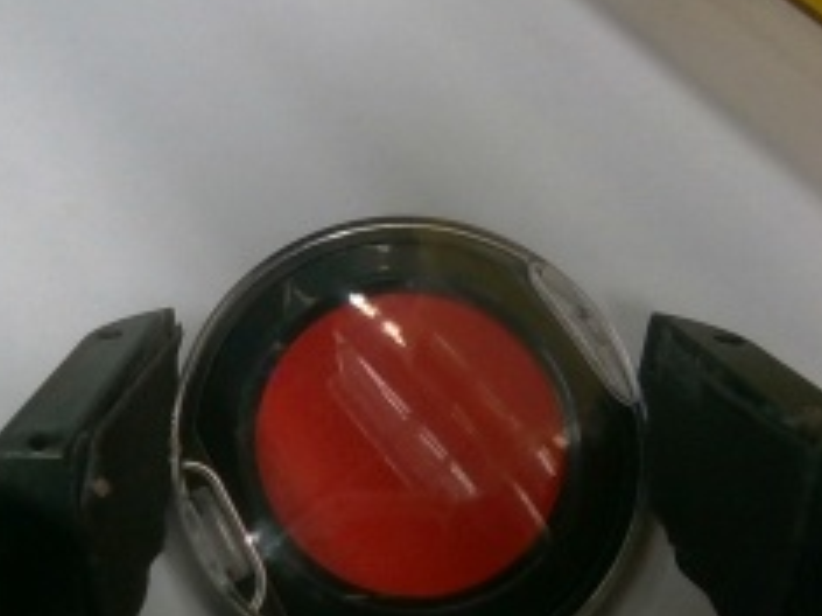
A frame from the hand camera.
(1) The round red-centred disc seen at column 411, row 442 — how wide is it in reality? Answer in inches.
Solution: Approx. 1.3 inches.
